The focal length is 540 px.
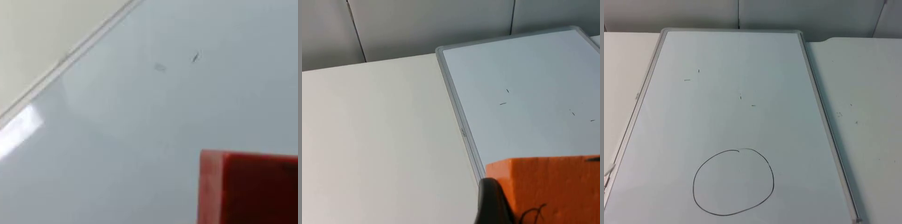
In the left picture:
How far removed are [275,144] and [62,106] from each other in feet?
0.718

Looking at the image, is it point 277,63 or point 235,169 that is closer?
point 235,169

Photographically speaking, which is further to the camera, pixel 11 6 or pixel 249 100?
pixel 11 6

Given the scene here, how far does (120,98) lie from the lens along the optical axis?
0.574 meters

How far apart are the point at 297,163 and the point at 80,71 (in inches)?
19.74

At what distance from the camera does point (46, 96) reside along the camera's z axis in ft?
1.890

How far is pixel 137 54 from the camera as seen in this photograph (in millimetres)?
605

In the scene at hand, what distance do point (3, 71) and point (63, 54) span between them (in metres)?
0.070

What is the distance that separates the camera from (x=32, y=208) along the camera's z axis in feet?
1.659

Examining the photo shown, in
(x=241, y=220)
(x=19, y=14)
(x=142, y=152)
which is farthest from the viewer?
(x=19, y=14)

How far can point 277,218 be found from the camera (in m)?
0.103

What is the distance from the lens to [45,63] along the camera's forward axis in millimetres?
606

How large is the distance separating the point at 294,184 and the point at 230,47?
1.690 ft

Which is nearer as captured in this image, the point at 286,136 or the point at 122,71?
the point at 286,136

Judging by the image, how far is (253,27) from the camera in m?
0.625

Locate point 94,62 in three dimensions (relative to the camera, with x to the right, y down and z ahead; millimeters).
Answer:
(-60, -55, 601)

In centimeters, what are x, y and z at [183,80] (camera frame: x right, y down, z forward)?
(3.7, -3.4, 58.5)

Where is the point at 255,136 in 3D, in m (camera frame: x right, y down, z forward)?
(0.105, 0.024, 0.546)

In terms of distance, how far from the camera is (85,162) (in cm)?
53.2

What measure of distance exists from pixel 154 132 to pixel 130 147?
0.028m

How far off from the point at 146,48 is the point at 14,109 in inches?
6.33

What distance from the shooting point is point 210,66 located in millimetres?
594

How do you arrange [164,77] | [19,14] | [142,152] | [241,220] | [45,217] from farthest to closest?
[19,14]
[164,77]
[142,152]
[45,217]
[241,220]
